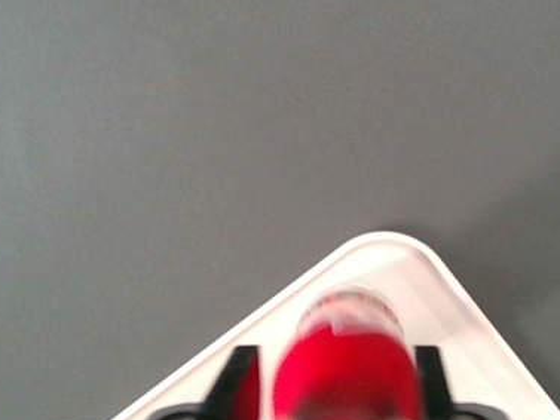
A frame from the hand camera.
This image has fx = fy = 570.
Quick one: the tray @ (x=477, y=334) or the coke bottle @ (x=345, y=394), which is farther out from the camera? the tray
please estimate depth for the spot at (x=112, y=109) 11.3 inches
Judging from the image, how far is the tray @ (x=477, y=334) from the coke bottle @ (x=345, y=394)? 6.7 inches
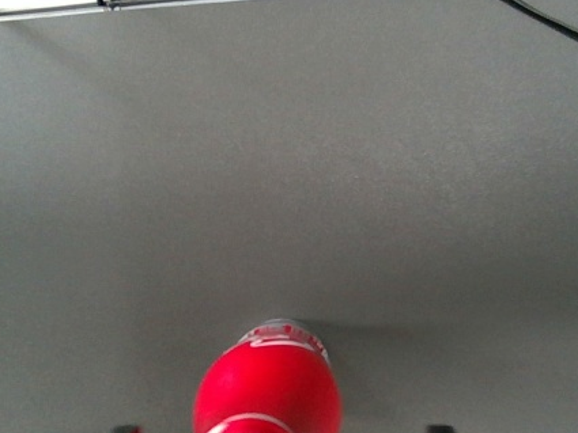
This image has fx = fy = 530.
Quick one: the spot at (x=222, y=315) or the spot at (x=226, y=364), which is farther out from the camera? the spot at (x=222, y=315)
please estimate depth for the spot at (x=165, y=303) 11.2 inches
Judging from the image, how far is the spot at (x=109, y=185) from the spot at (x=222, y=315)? 3.7 inches
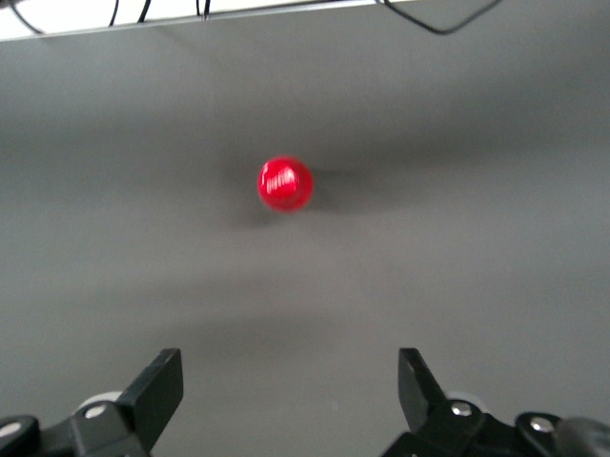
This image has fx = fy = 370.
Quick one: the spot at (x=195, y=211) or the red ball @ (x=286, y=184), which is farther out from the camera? the spot at (x=195, y=211)
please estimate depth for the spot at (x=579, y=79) 17.4 inches
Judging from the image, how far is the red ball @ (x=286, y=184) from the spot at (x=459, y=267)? 11.0 inches
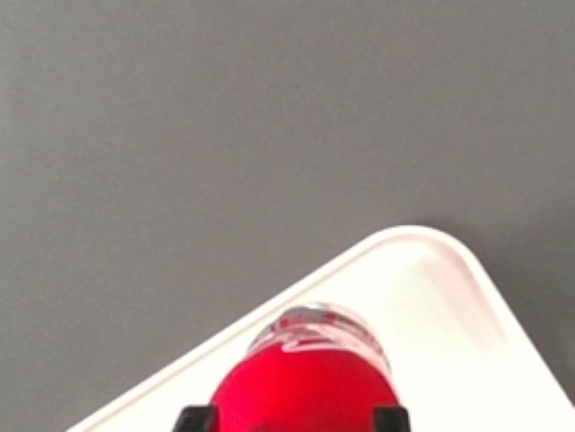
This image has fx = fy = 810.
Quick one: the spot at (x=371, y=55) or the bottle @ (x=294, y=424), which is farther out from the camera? the spot at (x=371, y=55)
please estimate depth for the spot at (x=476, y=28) 13.0 inches
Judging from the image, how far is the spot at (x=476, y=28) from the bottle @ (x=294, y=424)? 9.3 inches
